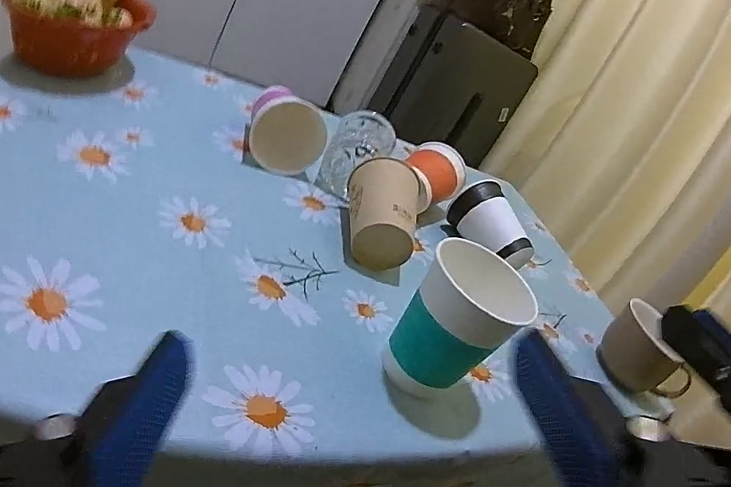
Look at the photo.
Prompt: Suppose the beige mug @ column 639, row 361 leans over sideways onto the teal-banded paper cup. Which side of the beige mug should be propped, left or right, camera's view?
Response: Left.

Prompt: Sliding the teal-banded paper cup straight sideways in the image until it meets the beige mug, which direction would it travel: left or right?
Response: Right.

